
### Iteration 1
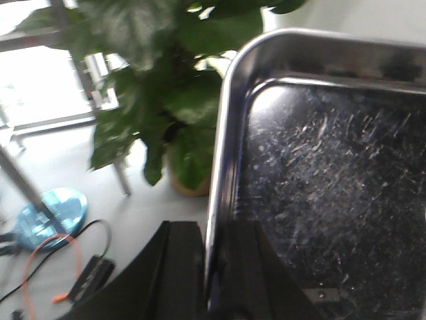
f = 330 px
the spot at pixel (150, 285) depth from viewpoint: 0.081 metres

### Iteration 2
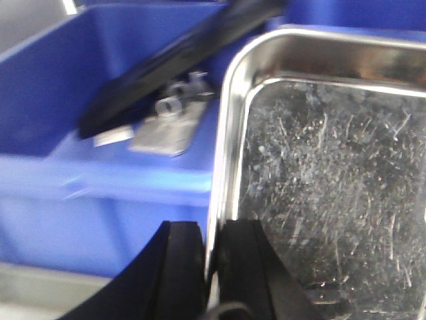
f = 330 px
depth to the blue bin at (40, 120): 0.500 metres
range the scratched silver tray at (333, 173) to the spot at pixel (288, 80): 0.045 metres
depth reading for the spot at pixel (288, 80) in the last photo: 0.147 metres
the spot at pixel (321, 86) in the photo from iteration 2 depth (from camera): 0.146 metres
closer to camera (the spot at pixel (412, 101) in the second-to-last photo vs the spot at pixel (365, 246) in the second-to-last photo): the spot at pixel (365, 246) in the second-to-last photo
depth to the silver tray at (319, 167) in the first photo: 0.177 metres
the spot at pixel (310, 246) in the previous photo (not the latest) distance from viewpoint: 0.165 metres
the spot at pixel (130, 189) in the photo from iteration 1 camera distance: 1.437 metres
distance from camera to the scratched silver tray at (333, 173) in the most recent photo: 0.143 metres
